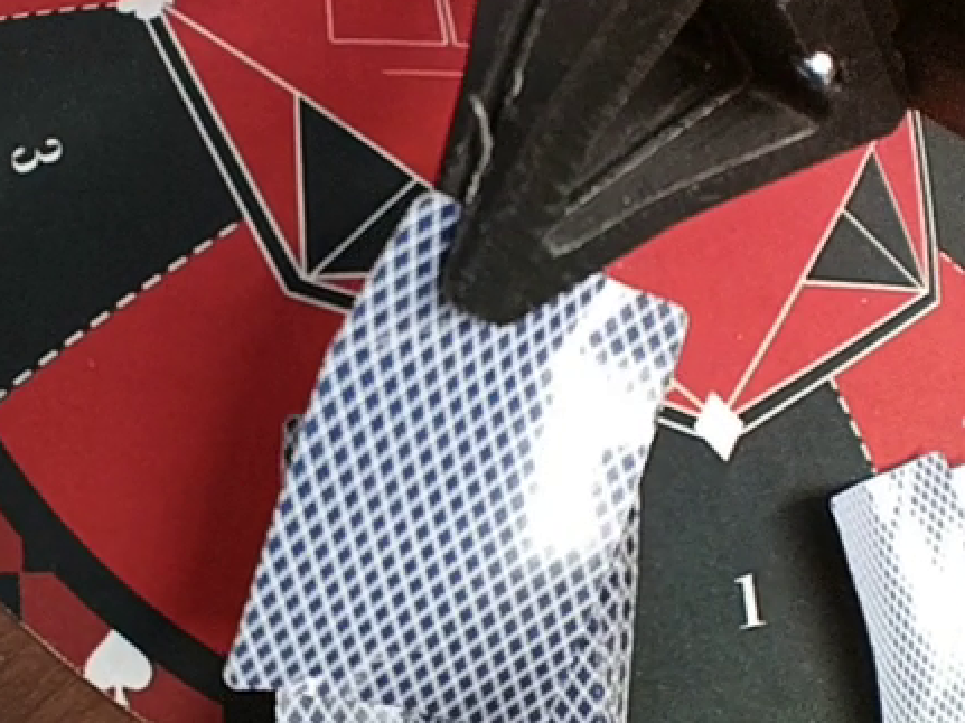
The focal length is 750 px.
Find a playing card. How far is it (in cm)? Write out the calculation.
Pixel: (464, 482)
Edges: (298, 429), (624, 528)
Size in pixels = √((624 − 298)² + (528 − 429)²) = 341 px
Real size ≈ 5.6 cm
Distance = focal length × real size ÷ size in pixels = 750 × 5.6 ÷ 341 = 12.3 cm
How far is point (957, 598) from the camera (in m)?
0.175
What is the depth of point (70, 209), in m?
0.172
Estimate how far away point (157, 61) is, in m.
0.189
